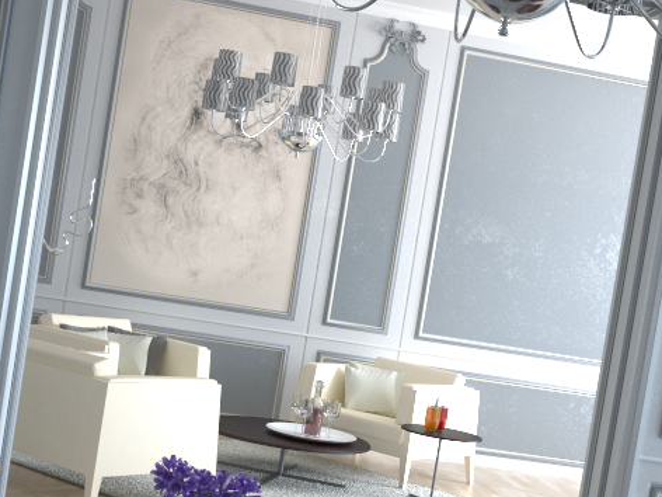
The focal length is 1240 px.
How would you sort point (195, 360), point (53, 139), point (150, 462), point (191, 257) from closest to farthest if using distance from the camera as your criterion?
1. point (53, 139)
2. point (150, 462)
3. point (195, 360)
4. point (191, 257)

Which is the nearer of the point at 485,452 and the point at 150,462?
the point at 150,462

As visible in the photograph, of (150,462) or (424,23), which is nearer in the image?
(150,462)

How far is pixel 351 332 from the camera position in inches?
303

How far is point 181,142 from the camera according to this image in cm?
755

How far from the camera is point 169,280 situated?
7556 millimetres

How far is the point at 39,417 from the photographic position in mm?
5114

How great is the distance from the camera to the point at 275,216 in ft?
25.0

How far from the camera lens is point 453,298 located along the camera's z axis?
778cm

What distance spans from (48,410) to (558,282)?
12.6ft

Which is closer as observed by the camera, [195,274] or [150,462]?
[150,462]

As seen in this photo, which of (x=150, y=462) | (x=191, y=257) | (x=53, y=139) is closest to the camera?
(x=53, y=139)

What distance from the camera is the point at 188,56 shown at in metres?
7.55

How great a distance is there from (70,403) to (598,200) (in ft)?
13.4

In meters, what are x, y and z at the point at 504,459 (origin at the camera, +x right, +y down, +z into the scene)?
(1.10, 1.34, 7.83)

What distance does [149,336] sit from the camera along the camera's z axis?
7.06 m

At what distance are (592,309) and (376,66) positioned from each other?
6.75 feet

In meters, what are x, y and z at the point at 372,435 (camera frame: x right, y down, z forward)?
(0.22, 1.01, 6.66)

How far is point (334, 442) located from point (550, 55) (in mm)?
3057

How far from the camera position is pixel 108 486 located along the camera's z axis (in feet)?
18.0

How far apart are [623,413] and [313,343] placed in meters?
3.67

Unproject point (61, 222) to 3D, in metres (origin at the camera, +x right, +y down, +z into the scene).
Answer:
(-1.60, -0.15, 7.47)

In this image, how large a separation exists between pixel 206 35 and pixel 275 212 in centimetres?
113
